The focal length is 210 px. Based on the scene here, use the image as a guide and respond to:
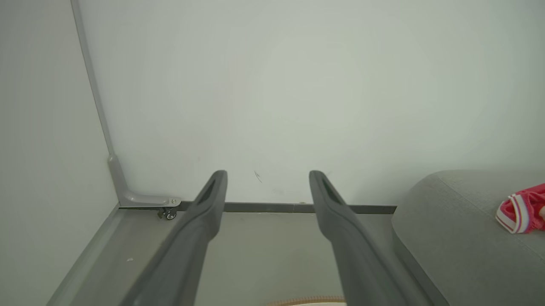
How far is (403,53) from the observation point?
58.5 centimetres

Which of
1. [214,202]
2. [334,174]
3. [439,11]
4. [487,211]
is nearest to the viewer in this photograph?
[214,202]

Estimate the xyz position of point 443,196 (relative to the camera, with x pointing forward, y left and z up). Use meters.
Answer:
(0.529, -0.451, -0.090)

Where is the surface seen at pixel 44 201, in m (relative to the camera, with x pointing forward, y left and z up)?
(0.418, 0.491, -0.083)

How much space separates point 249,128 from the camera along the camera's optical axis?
675mm

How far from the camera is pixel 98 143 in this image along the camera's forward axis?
591 millimetres

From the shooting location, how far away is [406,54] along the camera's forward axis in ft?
1.93

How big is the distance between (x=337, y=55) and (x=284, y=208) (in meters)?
0.58

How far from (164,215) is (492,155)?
131.3cm

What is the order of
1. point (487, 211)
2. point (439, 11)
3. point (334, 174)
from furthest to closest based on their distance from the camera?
point (334, 174) > point (439, 11) > point (487, 211)

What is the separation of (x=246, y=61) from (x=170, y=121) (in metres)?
0.30

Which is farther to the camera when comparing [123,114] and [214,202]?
[123,114]

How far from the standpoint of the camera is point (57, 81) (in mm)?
444

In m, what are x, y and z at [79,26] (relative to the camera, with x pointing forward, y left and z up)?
(0.492, 0.493, 0.348)

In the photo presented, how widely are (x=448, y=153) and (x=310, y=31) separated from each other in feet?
2.28

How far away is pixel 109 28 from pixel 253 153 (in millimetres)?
522

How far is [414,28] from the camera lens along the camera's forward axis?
1.816 ft

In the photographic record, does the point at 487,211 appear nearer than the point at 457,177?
Yes

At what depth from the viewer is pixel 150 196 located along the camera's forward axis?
0.73m

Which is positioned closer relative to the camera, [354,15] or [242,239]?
[354,15]

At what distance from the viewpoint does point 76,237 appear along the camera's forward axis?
506mm

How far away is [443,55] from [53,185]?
1.08 meters

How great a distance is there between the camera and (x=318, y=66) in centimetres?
59.3
